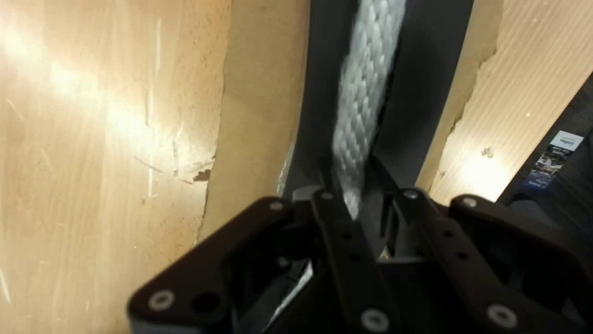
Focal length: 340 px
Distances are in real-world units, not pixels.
The distance from the spot at pixel (379, 302) to the spot at pixel (182, 118) is 211 mm.
The camera is separated from the spot at pixel (571, 195) by 1148 mm.
In this image, the depth of the spot at pixel (250, 165) is roughly 196 mm.
Comparing how far the spot at pixel (278, 168) and the spot at pixel (339, 199) are from the camera, the nearer is the spot at pixel (339, 199).
Taking the spot at pixel (379, 302) as the reference, the spot at pixel (72, 163) is farther away by 200 mm.
The photo places the spot at pixel (182, 118) at a depth of 244 mm.
The vector from the spot at pixel (339, 199) to the spot at pixel (72, 163) has a length of 243 mm.
